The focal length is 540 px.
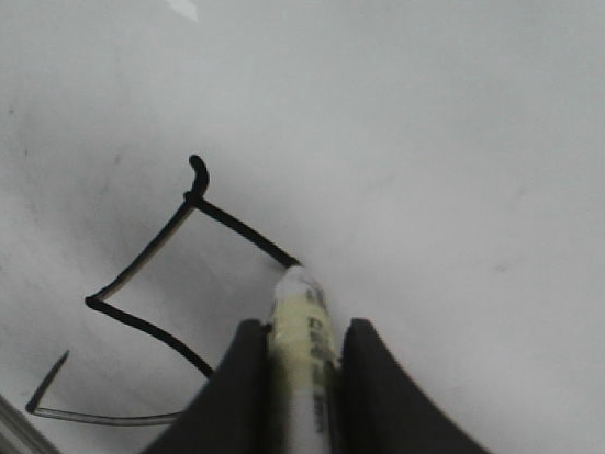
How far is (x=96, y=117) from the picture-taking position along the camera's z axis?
7.65 inches

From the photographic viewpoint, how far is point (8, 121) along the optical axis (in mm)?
205

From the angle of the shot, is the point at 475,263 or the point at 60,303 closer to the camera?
the point at 475,263

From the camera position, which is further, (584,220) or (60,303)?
(60,303)

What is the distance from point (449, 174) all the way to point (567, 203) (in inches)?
1.34

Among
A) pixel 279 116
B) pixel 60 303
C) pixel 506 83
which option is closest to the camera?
pixel 506 83

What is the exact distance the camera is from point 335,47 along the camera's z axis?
16.5cm

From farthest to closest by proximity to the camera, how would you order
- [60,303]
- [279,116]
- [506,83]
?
[60,303], [279,116], [506,83]

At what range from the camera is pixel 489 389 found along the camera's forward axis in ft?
0.578

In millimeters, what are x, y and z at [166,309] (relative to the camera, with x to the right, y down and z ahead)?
(-51, 31, 204)

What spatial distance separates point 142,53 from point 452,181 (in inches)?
4.41

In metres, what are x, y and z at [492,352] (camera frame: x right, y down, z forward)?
(0.061, 0.040, 0.173)

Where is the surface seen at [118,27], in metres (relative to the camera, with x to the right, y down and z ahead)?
(-0.063, -0.068, 0.184)

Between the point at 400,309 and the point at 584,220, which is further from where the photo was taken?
the point at 400,309

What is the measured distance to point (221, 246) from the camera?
0.630ft

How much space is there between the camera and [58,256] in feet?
0.697

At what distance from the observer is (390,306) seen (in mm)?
179

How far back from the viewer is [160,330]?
8.14 inches

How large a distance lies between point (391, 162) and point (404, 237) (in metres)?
0.024

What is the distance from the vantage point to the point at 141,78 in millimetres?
186

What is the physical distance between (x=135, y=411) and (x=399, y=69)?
165 millimetres

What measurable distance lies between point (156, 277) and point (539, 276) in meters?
0.133
